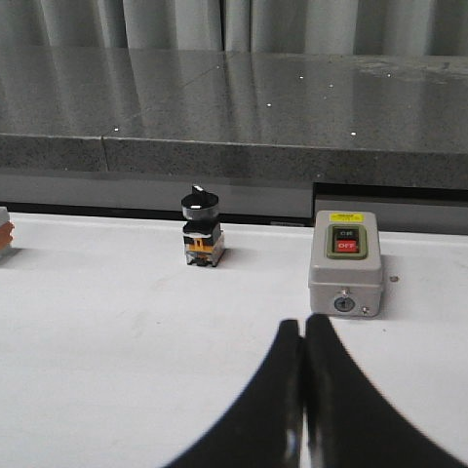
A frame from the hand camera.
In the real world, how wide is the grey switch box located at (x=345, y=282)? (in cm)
5.6 cm
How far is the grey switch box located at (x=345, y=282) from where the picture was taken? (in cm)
38.1 cm
